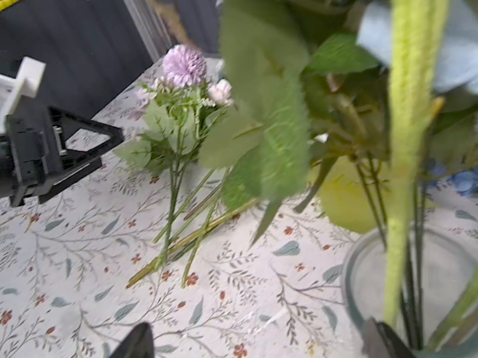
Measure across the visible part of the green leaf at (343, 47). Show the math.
Real size ≈ 1.3 cm
Edges: (343, 32), (343, 73)
Size in the image = 73 − 32 = 41 px
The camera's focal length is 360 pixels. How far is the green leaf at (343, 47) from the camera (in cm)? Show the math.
Distance from the camera = focal length × real size ÷ size in the image = 360 × 1.3 ÷ 41 = 11.4 cm
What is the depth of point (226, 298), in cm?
40.5
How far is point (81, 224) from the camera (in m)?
0.551
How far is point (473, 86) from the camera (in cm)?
10.0
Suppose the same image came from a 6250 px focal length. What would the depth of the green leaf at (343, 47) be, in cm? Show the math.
Distance from the camera = focal length × real size ÷ size in the image = 6250 × 1.3 ÷ 41 = 198.2 cm
